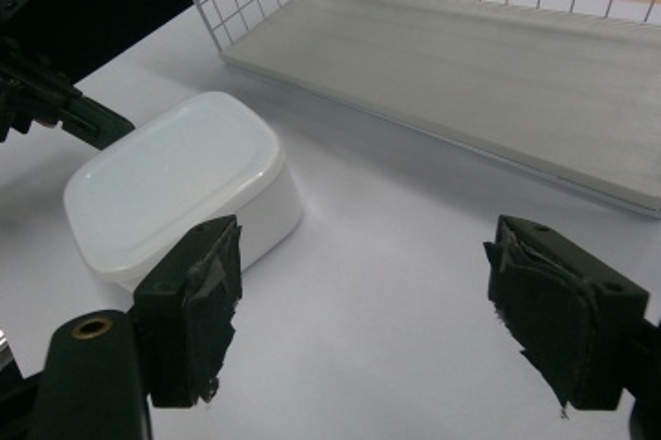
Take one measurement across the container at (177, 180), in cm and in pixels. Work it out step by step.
Actual size ≈ 12.0 cm
Edges: (87, 261), (282, 145)
Size in the image = √((282 - 87)² + (261 - 145)²) = 227 px
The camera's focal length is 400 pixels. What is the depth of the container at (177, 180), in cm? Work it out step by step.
Distance from the camera = focal length · actual size / size in the image = 400 · 12.0 / 227 = 21.1 cm
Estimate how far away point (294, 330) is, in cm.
22.8
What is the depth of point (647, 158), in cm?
22.3
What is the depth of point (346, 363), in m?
0.210
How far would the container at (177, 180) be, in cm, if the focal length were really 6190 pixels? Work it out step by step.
Distance from the camera = focal length · actual size / size in the image = 6190 · 12.0 / 227 = 327.2 cm
